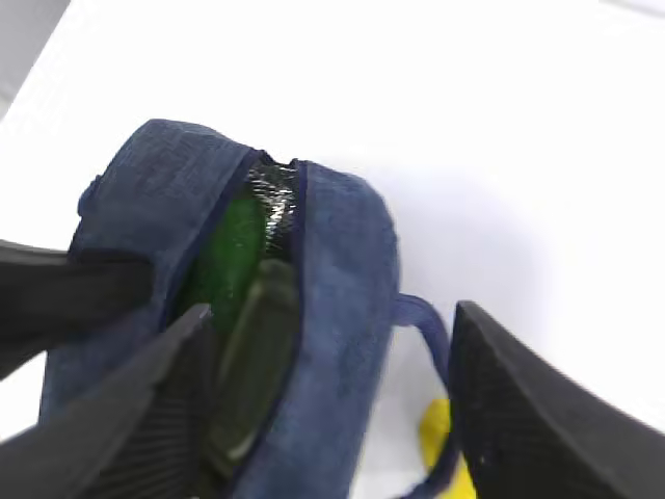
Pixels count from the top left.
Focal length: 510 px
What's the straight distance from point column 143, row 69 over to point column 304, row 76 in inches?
9.8 inches.
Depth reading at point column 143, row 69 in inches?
23.2 inches.
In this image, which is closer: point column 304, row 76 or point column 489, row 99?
Point column 489, row 99.
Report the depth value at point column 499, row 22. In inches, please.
13.5 inches.
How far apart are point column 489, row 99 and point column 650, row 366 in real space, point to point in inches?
7.3 inches.
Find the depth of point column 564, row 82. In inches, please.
12.4 inches.
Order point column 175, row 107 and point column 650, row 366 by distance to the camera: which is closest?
Point column 650, row 366.
